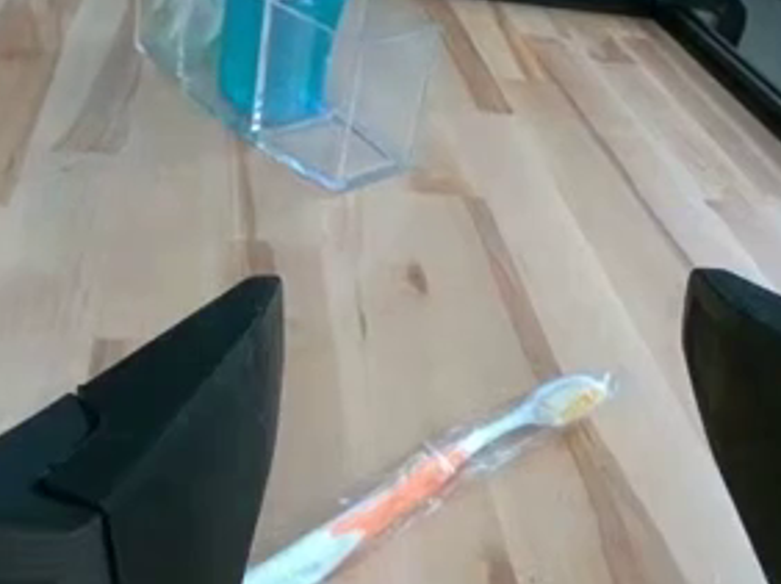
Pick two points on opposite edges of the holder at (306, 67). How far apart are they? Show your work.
Real span ≈ 17.5 cm
Edges: (135, 22), (422, 107)
Apparent span = √((422 - 135)² + (107 - 22)²) = 299 px
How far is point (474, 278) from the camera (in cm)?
39.6
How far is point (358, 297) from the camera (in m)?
0.370
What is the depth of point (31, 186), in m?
0.394
